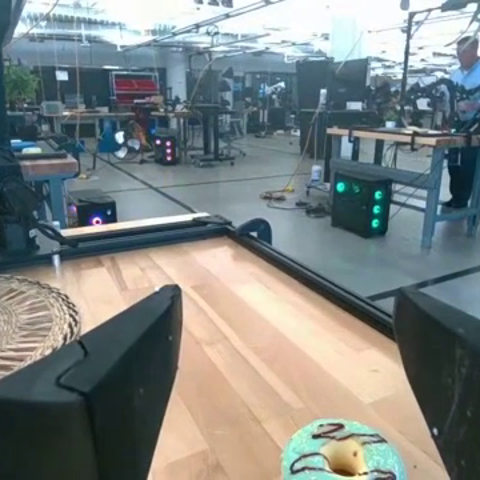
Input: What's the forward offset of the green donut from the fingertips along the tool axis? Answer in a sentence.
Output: The forward offset of the green donut from the gripper's fingertips along the tool axis is 0.130 m.
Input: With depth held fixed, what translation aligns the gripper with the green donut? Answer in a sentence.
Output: The sideways and vertical offset from the gripper's axis to the green donut is 0.050 m right and 0.183 m down.
